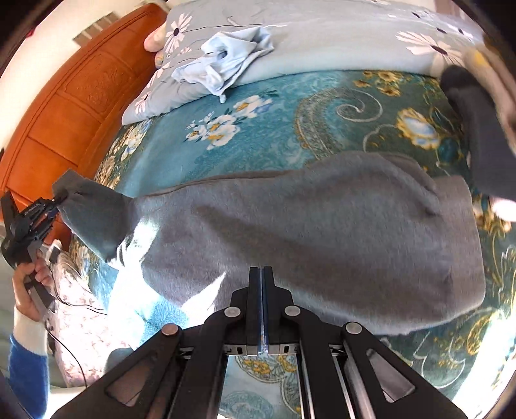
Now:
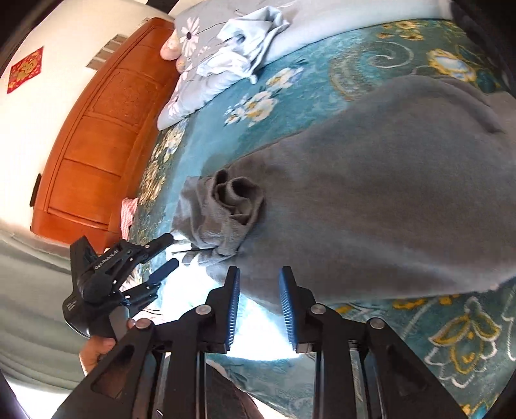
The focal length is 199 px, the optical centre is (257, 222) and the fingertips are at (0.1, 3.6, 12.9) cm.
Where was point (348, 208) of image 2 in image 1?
[280, 256]
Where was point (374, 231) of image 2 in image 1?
[298, 279]
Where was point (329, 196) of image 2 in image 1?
[266, 243]
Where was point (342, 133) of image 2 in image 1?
[288, 190]
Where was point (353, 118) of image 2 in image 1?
[301, 180]
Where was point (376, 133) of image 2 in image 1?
[317, 199]
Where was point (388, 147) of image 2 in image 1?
[324, 212]
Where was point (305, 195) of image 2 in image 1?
[245, 237]
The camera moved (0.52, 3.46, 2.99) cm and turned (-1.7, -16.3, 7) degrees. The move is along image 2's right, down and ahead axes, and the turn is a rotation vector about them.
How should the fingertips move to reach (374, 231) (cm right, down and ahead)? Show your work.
Same point in image 1: (298, 279)
Lens distortion: large, but it mostly cancels out here
With the camera's turn undone = (298, 279) rotated by (1.7, 16.3, -7) degrees = (369, 269)
Parallax in y = 269 − 231 = 38 px
Pixels from centre = 269 − 222 = 47 px
Depth = (focal length × move down − pixels from centre × move ahead) / parallax = (199 × 3.46 − 47 × 2.99) / 38 = (688.54 − 140.53) / 38 = 548.01 / 38 = 14.4 cm
Right of the camera ≈ 9.8 cm
Down from the camera ≈ 0.8 cm
Offset = (right, down, depth) − fingertips = (9.8, 0.8, 14.4) − (0.1, 3.6, 12.9) = (9.7, -2.8, 1.5) cm
Between the fingers? no
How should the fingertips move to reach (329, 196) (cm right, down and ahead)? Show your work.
Same point in image 1: (266, 243)
Lens distortion: small
With the camera's turn undone = (266, 243) rotated by (1.7, 16.3, -7) degrees = (327, 233)
Parallax in y = 233 − 196 = 37 px
Pixels from centre = 233 − 222 = 11 px
Depth = (focal length × move down − pixels from centre × move ahead) / parallax = (199 × 3.46 − 11 × 2.99) / 37 = (688.54 − 32.89) / 37 = 655.65 / 37 = 17.7 cm
Right of the camera ≈ 6.8 cm
Down from the camera ≈ -2.4 cm
Offset = (right, down, depth) − fingertips = (6.8, -2.4, 17.7) − (0.1, 3.6, 12.9) = (6.7, -6.0, 4.8) cm
Between the fingers? no
